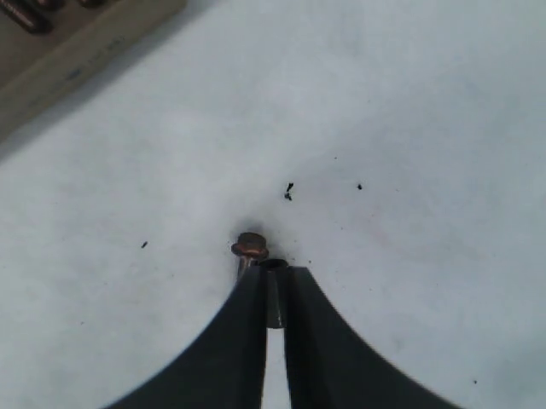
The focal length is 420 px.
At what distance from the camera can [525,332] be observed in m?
0.27

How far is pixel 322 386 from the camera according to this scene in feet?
0.21

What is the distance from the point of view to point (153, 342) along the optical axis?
23.0cm

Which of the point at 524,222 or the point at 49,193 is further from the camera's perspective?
the point at 524,222

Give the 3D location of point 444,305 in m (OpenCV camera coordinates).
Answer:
(0.103, 0.072, 0.254)

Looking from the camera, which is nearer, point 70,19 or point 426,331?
point 70,19

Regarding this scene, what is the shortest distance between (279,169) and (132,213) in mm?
80

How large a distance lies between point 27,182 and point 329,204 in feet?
0.51

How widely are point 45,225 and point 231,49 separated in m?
0.13

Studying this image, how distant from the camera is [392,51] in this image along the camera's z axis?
9.04 inches

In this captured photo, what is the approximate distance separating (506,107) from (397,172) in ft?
0.24

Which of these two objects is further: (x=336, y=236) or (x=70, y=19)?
(x=336, y=236)

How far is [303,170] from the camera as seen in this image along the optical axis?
0.23 meters

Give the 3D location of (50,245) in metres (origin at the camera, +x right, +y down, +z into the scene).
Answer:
(-0.112, 0.030, 0.214)

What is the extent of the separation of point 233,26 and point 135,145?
3.08 inches

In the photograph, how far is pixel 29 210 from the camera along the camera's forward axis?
21.0 cm

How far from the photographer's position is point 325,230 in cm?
23.7

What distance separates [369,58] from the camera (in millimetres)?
228

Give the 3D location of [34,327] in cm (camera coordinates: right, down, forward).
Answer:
(-12.3, 7.3, 21.9)

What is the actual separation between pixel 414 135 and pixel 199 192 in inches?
4.86

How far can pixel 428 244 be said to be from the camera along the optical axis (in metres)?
0.25
